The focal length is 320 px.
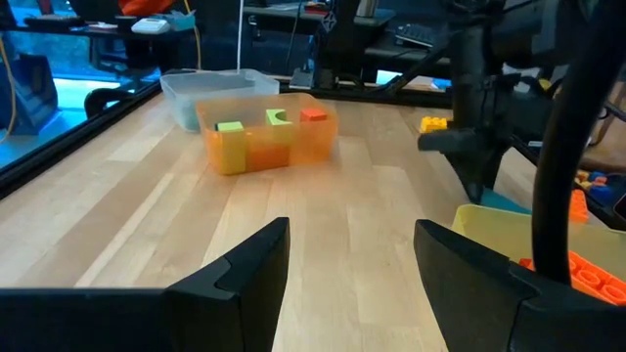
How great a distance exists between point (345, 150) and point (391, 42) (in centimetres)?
72.5

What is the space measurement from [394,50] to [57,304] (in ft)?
3.630

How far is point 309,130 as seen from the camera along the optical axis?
17.39 inches

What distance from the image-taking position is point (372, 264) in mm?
307

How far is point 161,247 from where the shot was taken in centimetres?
30.6

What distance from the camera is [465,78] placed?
348mm

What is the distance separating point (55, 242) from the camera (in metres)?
0.300

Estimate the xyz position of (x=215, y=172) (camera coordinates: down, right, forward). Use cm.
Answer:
(-0.9, -13.6, 43.0)

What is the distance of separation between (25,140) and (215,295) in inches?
125.23

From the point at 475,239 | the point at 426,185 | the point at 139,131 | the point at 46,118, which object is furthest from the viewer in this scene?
the point at 46,118

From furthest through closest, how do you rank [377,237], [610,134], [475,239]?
1. [610,134]
2. [377,237]
3. [475,239]

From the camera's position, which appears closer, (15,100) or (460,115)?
(460,115)

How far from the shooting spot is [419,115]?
69.0 cm

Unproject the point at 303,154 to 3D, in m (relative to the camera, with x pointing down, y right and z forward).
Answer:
(-0.037, -0.018, 0.457)

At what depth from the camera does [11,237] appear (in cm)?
30.2

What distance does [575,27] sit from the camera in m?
0.272

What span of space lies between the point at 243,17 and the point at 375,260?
3.428ft

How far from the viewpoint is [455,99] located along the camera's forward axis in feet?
1.193

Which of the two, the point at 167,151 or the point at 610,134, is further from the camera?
the point at 610,134

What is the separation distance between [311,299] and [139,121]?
465 millimetres

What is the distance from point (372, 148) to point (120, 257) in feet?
1.263

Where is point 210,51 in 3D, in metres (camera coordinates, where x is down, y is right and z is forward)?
(-1.153, -0.947, 2.836)

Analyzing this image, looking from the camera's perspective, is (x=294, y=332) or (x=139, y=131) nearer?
(x=294, y=332)
